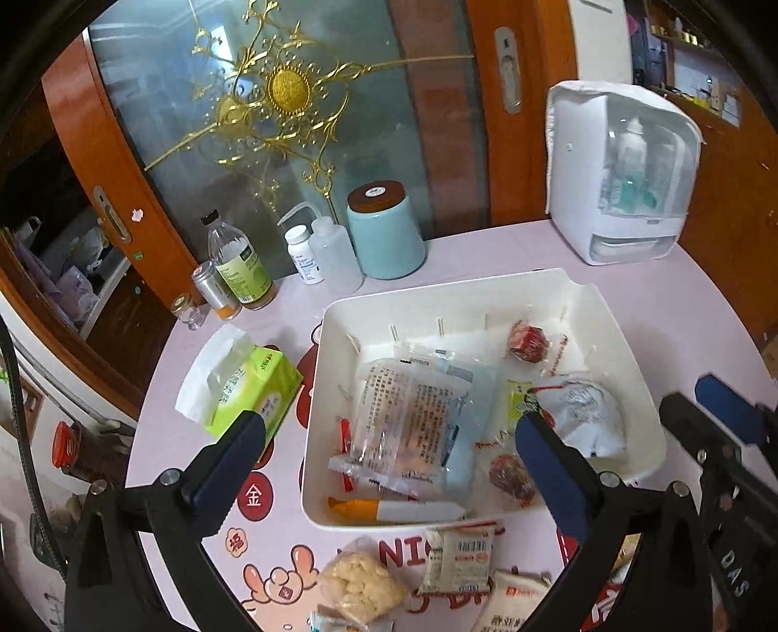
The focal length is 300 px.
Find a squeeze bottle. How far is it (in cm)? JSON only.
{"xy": [336, 253], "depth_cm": 43.4}
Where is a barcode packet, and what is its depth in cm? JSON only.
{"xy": [460, 559], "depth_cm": 20.6}
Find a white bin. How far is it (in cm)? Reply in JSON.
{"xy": [574, 292], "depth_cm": 31.8}
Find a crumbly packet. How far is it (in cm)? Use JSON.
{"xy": [362, 586], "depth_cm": 19.5}
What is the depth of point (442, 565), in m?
0.205
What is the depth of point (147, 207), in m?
0.394
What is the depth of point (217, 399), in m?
0.301
